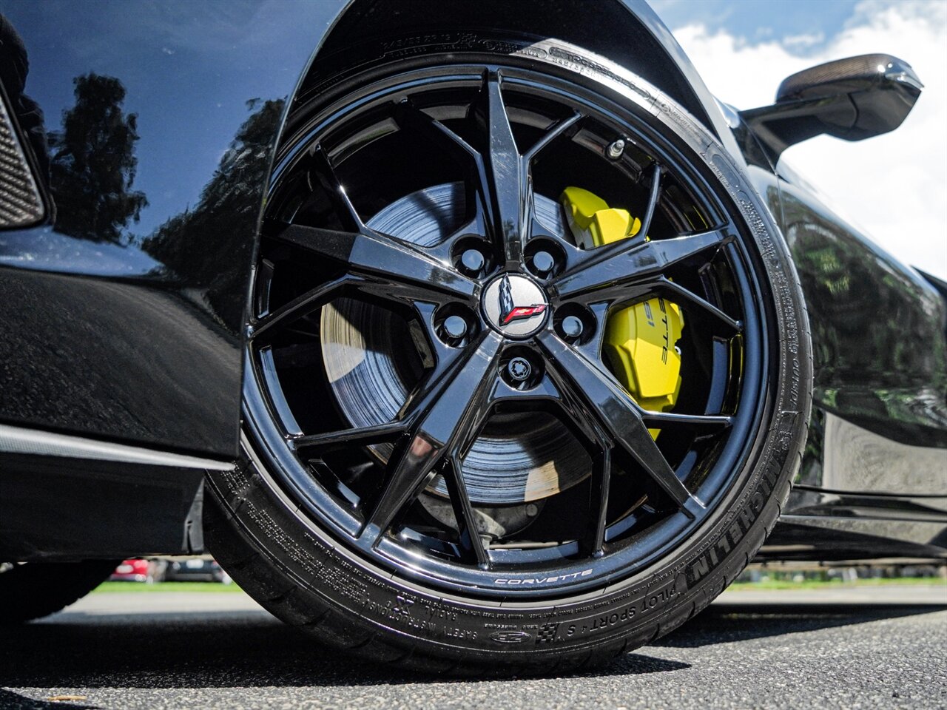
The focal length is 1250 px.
**Question:** Less than 2 metres between the lens and the tire at (584, 601)?
1. Yes
2. No
**Answer:** 1

**Question:** Based on this photo, what's the distance between the brake rotor at (396, 364) and the wheel center cap at (514, 305)?
1. 0.05 metres
2. 0.09 metres
3. 0.03 metres
4. 0.17 metres
**Answer:** 4

**Question:** The wheel center cap is less than 0.86 metres from camera, true?
1. Yes
2. No
**Answer:** 2

